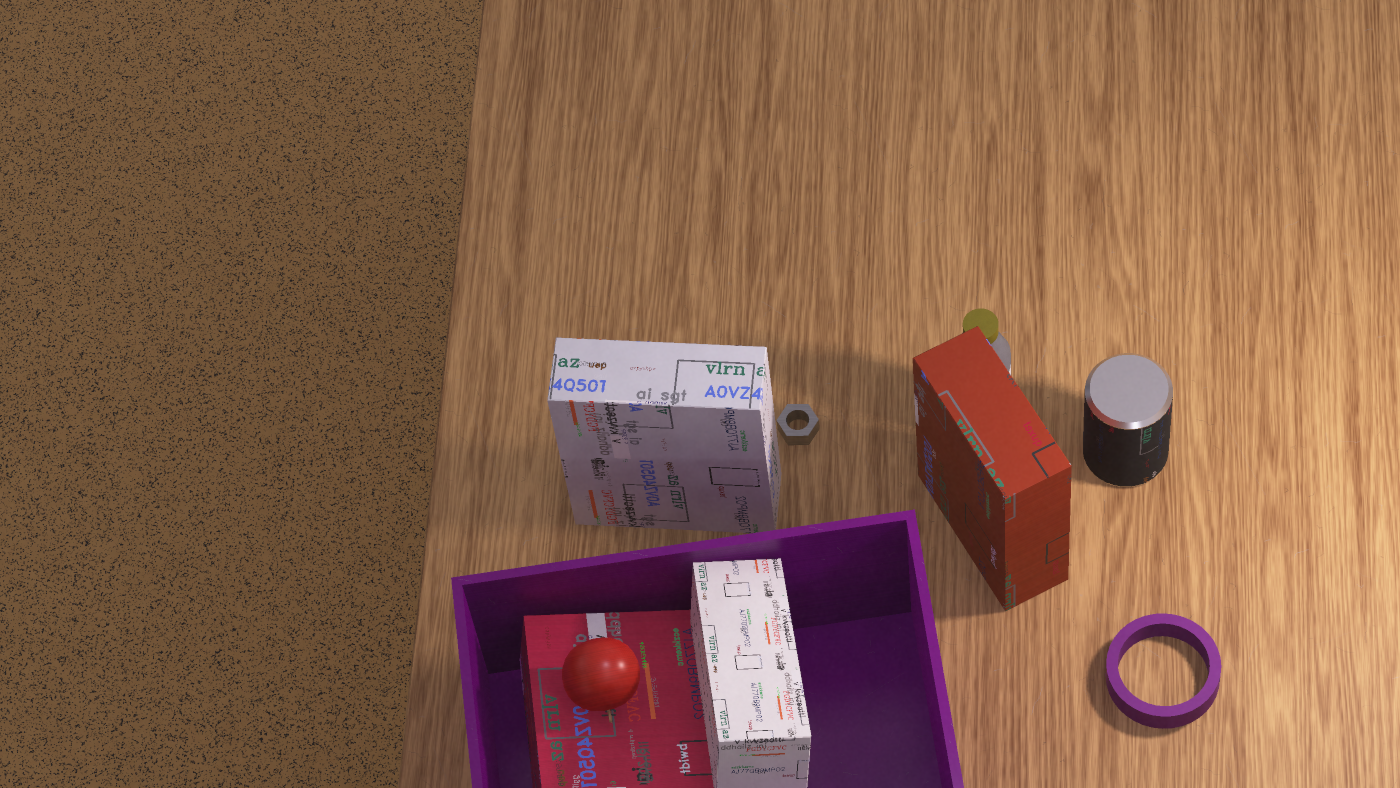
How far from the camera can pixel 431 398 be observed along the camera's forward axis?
424.8 centimetres

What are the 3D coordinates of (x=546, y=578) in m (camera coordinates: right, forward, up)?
(-0.125, 2.877, -0.150)

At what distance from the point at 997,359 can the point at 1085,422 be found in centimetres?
15.4

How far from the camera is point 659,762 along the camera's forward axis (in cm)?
282.8

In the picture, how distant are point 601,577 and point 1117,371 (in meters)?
0.476

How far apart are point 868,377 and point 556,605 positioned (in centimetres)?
39.1

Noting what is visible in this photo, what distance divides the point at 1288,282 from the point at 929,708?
20.96 inches

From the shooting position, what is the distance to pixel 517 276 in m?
3.214

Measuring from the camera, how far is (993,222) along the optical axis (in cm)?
320.4

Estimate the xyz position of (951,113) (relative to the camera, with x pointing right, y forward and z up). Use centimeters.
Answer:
(23.2, 326.7, 25.9)

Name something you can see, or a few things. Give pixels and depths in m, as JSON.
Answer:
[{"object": "nut", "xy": [793, 415], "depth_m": 3.110}, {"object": "can", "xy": [1127, 419], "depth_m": 2.966}]

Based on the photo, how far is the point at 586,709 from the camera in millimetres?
2835

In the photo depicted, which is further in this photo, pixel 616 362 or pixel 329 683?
pixel 329 683

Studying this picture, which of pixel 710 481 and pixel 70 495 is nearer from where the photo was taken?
pixel 710 481

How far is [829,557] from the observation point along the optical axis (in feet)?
9.537

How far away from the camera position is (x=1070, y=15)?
3.312m

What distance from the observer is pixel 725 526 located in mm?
3057

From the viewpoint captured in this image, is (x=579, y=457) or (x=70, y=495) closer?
(x=579, y=457)
